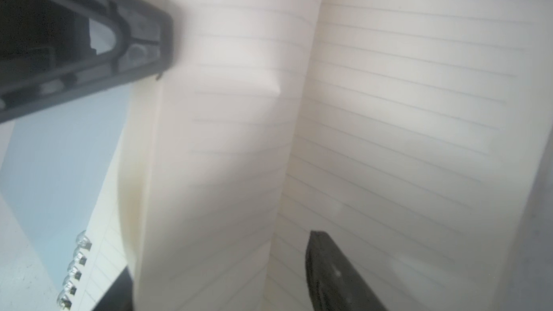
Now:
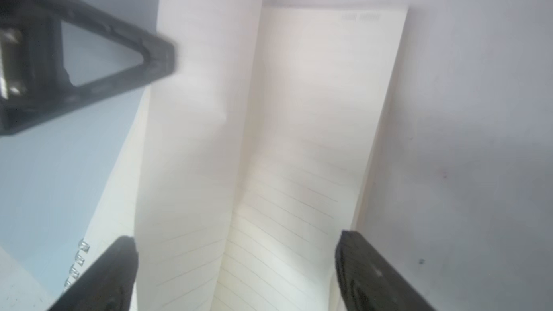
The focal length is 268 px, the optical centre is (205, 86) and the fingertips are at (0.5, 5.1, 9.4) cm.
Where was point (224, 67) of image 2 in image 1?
[274, 14]
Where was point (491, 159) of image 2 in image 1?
out of view
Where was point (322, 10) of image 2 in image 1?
out of view
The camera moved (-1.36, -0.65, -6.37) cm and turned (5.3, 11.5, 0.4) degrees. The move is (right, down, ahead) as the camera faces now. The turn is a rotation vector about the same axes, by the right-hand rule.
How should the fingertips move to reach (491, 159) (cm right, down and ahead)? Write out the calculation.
In image 1: out of view, so can't triangulate
Estimated depth ≈ 13.5 cm
Right of the camera ≈ 14.4 cm
Down from the camera ≈ 3.4 cm
From the fingertips = (right, down, depth) − fingertips = (14.4, 3.4, 13.5) − (0.5, 5.1, 9.4) = (13.9, -1.7, 4.1) cm
Between the fingers? no
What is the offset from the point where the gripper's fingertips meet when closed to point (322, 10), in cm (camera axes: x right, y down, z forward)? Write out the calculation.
In image 1: out of view, so can't triangulate
Estimated depth ≈ 18.3 cm
Right of the camera ≈ 8.0 cm
Down from the camera ≈ -4.8 cm
From the fingertips = (right, down, depth) − fingertips = (8.0, -4.8, 18.3) − (0.5, 5.1, 9.4) = (7.5, -9.9, 8.9) cm
Between the fingers? no
